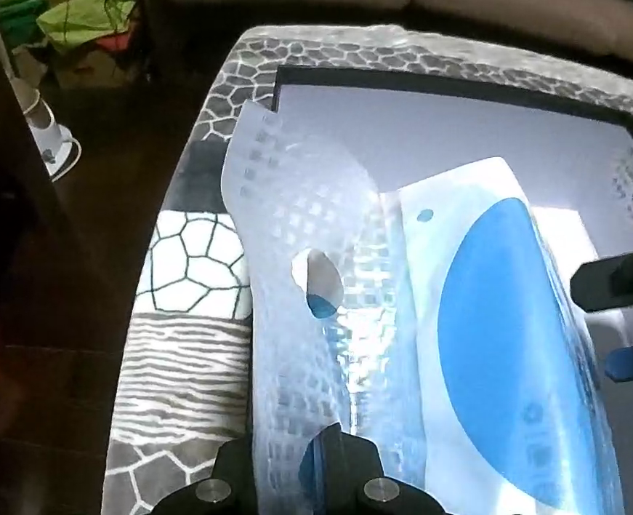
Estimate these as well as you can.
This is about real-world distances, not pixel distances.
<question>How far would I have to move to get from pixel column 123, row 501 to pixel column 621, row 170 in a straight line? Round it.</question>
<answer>43 centimetres</answer>
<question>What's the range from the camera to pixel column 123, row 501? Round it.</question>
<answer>19 centimetres</answer>
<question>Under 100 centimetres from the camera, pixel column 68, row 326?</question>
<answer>yes</answer>
